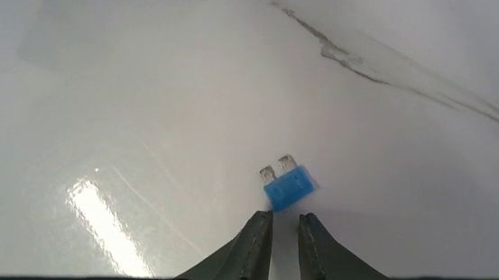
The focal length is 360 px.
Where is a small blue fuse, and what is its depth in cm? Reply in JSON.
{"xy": [287, 188], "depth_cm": 15.1}
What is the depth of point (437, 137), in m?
0.152
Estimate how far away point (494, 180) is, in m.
0.154
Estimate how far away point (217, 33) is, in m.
0.149
